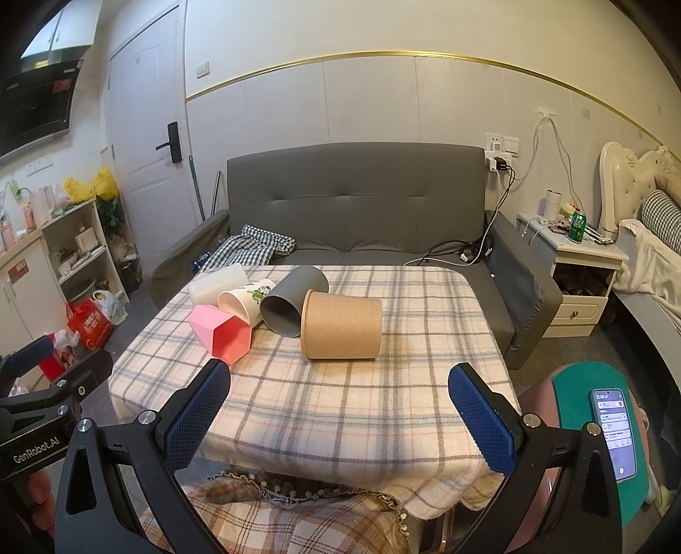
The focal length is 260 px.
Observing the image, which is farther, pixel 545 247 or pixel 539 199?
pixel 539 199

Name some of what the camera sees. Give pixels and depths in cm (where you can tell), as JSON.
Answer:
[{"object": "grey cup", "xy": [294, 305]}, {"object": "phone", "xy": [615, 433]}, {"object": "brown cup", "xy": [341, 330], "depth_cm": 28.0}, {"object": "pink cup", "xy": [221, 335], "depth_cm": 30.0}]

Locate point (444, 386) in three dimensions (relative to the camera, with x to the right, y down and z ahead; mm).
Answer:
(120, 115, 270)

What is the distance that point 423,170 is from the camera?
911 mm

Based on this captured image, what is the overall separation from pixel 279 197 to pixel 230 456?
1.039 metres

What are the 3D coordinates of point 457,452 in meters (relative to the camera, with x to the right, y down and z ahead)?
(0.112, 0.159, 0.196)

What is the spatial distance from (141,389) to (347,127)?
1.136m

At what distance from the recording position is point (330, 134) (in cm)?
101.3

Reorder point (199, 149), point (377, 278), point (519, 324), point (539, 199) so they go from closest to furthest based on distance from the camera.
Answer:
point (377, 278), point (519, 324), point (539, 199), point (199, 149)

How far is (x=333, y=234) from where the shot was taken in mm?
1086

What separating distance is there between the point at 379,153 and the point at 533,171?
731 mm

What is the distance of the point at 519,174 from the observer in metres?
0.906

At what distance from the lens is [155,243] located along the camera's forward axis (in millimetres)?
1549

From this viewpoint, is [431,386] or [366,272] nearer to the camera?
[431,386]

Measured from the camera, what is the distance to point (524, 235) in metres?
0.922

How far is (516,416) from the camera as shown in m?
0.064

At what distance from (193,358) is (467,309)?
42.8cm

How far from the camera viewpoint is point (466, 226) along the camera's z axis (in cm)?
95.2
